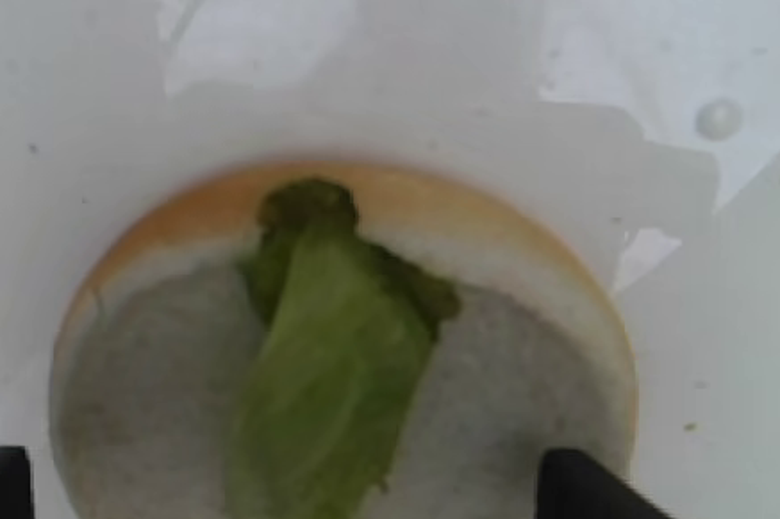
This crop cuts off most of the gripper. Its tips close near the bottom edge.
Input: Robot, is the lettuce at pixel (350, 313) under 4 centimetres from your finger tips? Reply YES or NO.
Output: YES
